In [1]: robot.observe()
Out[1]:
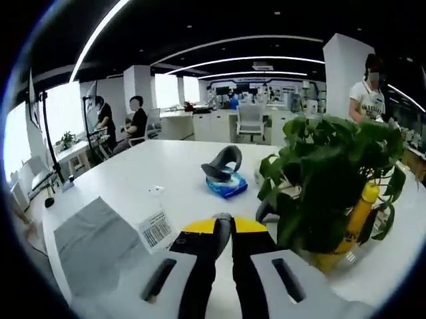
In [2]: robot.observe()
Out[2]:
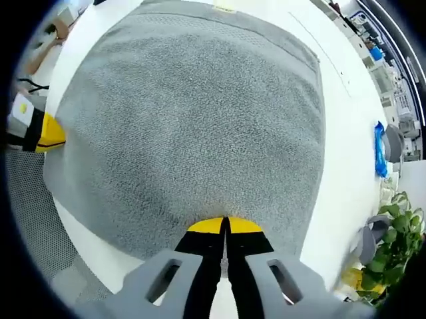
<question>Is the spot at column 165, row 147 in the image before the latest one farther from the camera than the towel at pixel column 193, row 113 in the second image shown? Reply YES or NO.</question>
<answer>YES</answer>
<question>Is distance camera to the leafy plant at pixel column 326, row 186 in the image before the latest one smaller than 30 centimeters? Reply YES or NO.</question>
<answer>YES</answer>
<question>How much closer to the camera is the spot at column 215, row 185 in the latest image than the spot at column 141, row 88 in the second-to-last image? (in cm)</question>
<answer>356.8 centimeters</answer>
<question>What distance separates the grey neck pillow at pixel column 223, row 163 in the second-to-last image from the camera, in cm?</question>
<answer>57.9 centimeters</answer>
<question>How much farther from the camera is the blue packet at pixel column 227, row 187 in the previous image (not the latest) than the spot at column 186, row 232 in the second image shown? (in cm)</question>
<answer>37.7 centimeters</answer>
